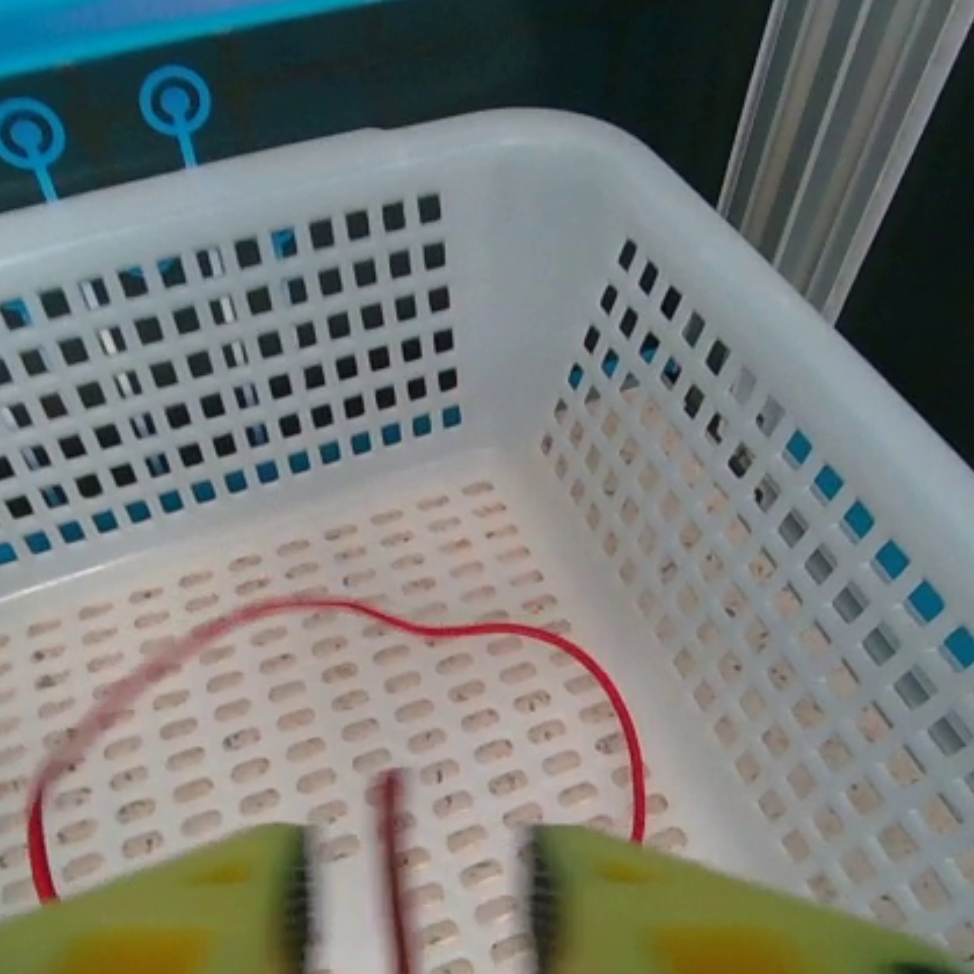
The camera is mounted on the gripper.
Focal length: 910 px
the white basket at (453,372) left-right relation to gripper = right
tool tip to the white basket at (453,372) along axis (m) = 0.212
